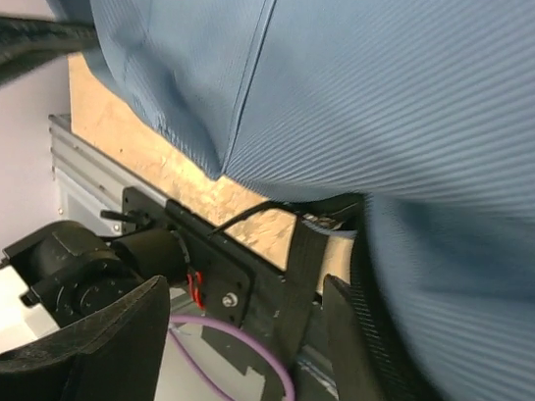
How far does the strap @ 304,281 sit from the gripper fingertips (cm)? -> 15.7 cm.
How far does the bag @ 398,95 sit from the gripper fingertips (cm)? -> 9.2 cm.
